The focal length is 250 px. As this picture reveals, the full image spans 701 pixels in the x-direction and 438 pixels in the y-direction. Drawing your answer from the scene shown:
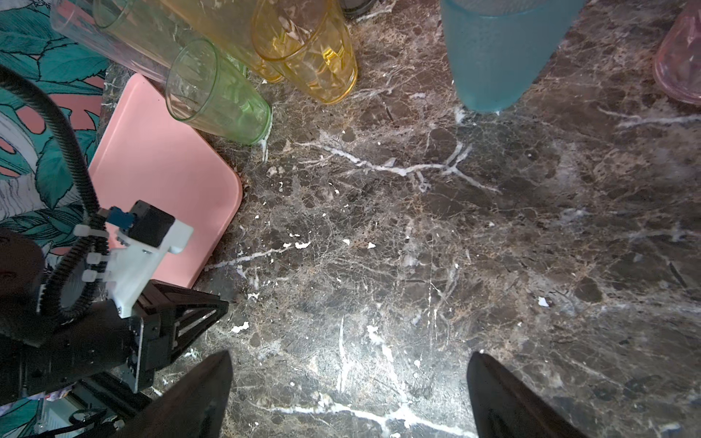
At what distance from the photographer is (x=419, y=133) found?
0.816 ft

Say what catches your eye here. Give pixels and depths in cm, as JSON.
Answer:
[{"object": "salmon-pink tray", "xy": [163, 171], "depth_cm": 40.3}]

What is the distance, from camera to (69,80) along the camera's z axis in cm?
53.0

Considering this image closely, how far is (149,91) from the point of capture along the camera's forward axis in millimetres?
436

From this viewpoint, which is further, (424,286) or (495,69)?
(424,286)

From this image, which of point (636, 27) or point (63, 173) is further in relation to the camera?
point (63, 173)

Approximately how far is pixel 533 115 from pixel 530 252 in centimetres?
11.0

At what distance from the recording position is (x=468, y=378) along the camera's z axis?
0.093 metres

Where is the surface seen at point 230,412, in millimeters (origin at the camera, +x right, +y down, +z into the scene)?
(-149, 222, 314)

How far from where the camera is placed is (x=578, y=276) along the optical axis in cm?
18.9

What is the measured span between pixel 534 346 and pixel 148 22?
1.464 feet

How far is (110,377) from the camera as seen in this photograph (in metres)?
0.428

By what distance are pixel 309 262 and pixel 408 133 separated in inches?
6.69

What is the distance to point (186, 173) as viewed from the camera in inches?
14.98

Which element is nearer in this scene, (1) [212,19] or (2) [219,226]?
(1) [212,19]

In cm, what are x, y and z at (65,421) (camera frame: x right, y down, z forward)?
(-53.9, 34.6, 46.8)

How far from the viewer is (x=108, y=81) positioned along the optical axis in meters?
0.523

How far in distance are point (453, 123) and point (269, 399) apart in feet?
1.144
